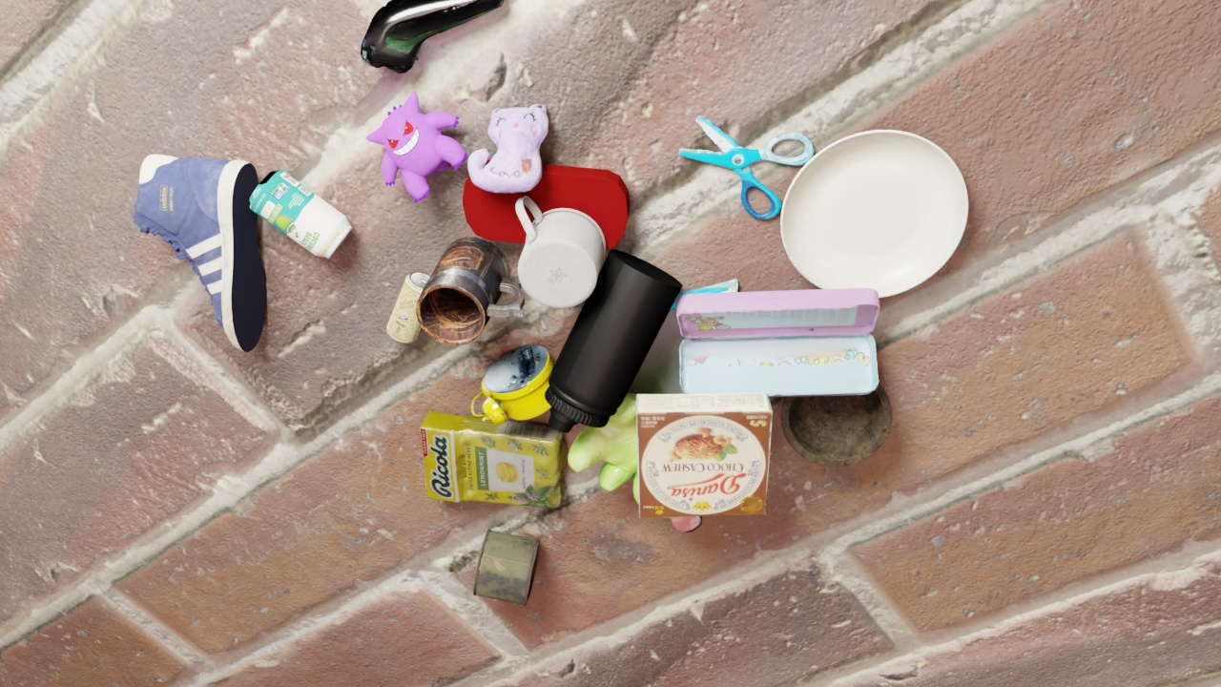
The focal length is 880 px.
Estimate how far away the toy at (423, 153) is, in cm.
89.9
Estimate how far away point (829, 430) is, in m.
0.98
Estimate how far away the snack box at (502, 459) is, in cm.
111.8
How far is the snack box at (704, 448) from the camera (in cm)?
96.5
